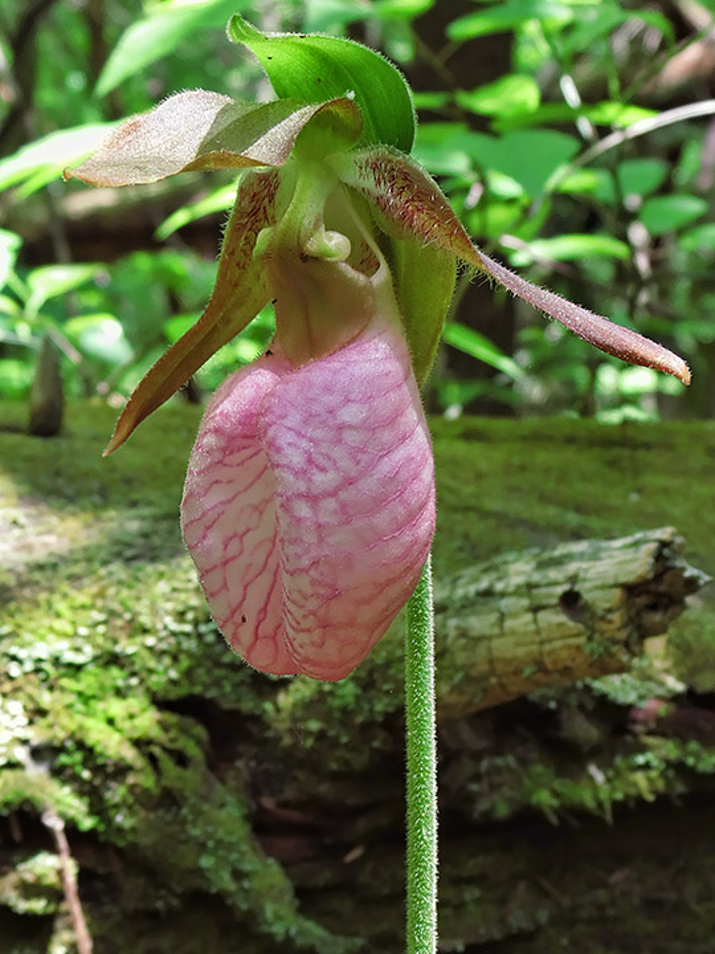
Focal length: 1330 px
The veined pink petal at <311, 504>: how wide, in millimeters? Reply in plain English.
The width across the veined pink petal at <311, 504> works out to 37 millimeters.
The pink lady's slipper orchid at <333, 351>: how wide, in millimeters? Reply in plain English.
The width across the pink lady's slipper orchid at <333, 351> works out to 97 millimeters.
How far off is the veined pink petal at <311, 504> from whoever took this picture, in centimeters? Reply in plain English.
The camera is separated from the veined pink petal at <311, 504> by 19.0 centimeters.
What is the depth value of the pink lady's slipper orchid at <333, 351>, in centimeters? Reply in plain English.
Looking through the camera, the pink lady's slipper orchid at <333, 351> is about 20.6 centimeters away.
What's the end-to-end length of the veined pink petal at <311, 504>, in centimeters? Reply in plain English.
In real life, the veined pink petal at <311, 504> is about 5.3 centimeters long.
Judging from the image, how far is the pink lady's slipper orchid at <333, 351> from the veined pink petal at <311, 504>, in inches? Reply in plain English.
A straight line from the pink lady's slipper orchid at <333, 351> to the veined pink petal at <311, 504> would be 1.1 inches long.
